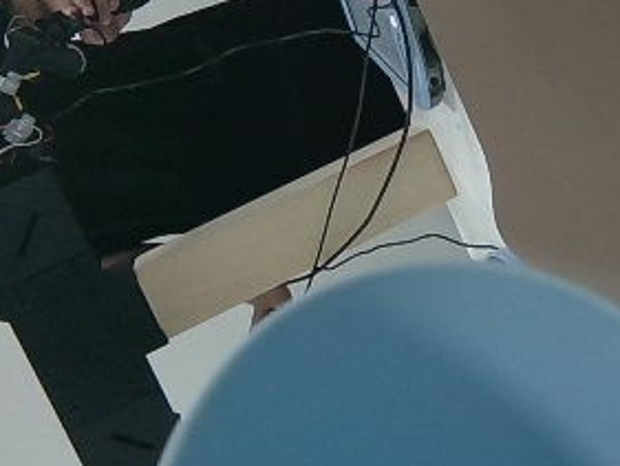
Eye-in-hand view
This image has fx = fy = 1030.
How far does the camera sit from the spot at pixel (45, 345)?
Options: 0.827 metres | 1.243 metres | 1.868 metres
1.243 metres
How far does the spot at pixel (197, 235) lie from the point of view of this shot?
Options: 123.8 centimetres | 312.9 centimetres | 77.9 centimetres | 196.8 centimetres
123.8 centimetres
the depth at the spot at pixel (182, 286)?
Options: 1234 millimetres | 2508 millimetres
1234 millimetres
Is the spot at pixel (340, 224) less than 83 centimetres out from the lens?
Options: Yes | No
No
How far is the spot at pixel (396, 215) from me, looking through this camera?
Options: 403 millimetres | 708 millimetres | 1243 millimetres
1243 millimetres
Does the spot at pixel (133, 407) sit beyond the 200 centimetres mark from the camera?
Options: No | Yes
No
